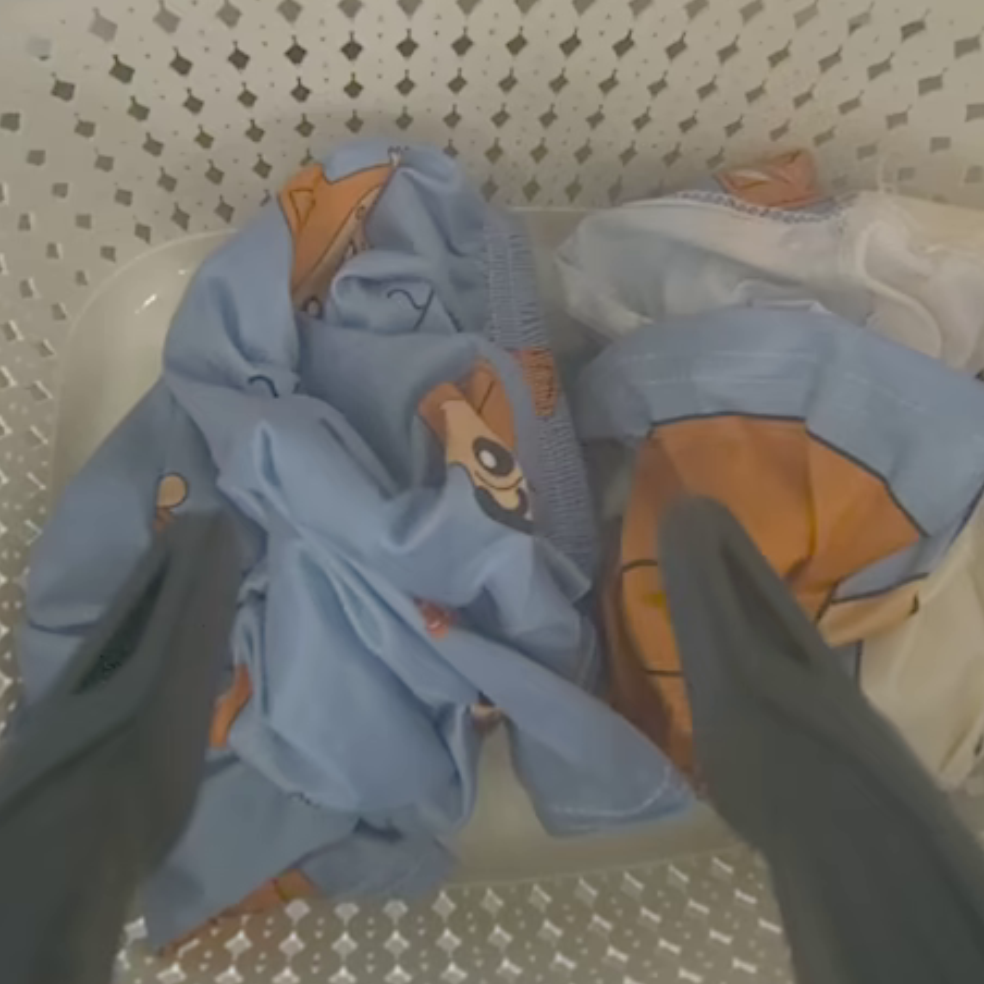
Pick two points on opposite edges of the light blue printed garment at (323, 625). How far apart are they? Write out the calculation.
Actual size ≈ 14.6 cm
Edge pixels: (213, 252), (402, 891)
Apparent size = √((402 - 213)² + (891 - 252)²) = 666 px
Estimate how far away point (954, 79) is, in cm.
23.4
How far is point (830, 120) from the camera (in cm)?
25.8
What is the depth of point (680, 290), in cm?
25.0
